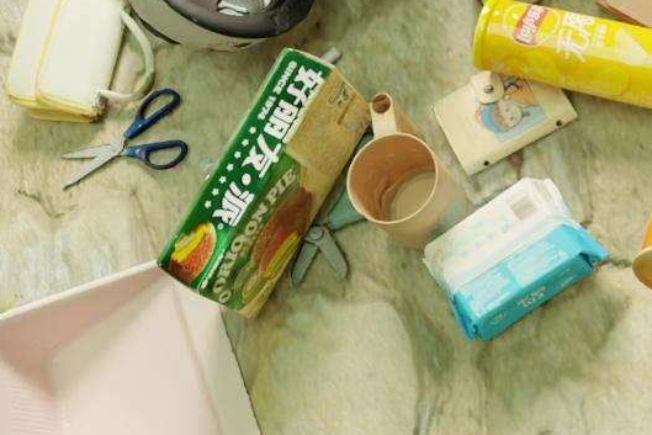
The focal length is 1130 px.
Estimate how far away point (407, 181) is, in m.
0.991
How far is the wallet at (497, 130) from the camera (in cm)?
106.2
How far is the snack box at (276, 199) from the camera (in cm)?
106.5
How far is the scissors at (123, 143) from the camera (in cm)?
124.8
